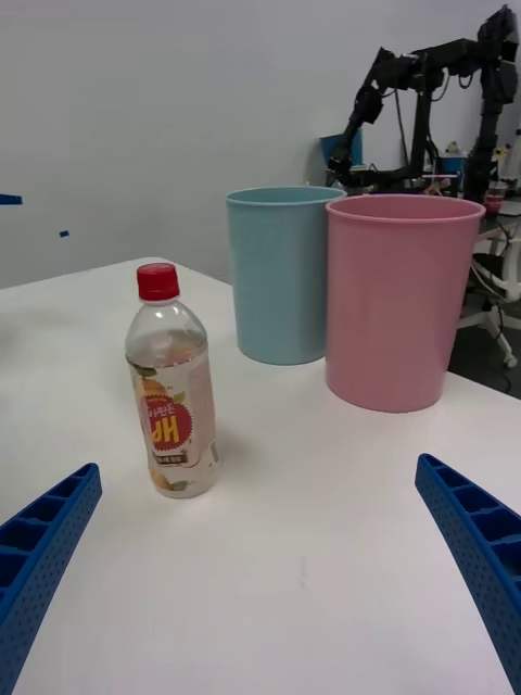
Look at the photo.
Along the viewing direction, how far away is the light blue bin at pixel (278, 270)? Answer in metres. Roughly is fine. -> 0.54 m.
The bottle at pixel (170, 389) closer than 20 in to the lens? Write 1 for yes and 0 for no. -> 1
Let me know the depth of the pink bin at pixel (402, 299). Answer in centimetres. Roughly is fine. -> 43 cm, roughly.
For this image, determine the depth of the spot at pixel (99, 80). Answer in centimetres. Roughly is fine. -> Roughly 138 cm.
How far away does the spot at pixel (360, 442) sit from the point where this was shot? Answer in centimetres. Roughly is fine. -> Depth: 45 cm.
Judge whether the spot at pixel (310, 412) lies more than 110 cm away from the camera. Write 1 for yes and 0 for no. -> 0
